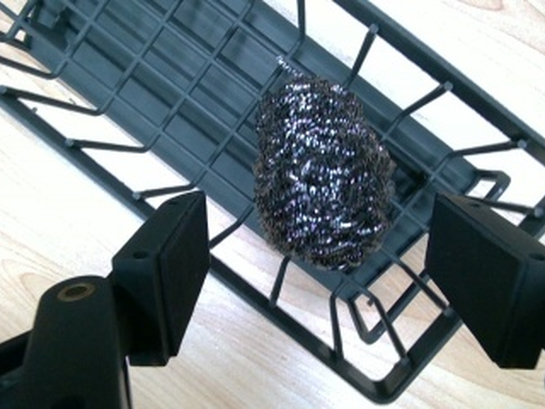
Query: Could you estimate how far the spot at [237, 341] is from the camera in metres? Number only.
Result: 0.223
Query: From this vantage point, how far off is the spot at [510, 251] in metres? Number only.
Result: 0.068
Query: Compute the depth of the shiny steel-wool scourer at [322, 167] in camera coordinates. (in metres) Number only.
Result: 0.115
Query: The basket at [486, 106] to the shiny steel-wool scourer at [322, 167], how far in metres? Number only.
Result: 0.050
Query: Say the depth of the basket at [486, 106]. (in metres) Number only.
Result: 0.103
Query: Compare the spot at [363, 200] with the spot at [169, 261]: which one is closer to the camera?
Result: spot at [169, 261]
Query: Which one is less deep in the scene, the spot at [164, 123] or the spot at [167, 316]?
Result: spot at [167, 316]
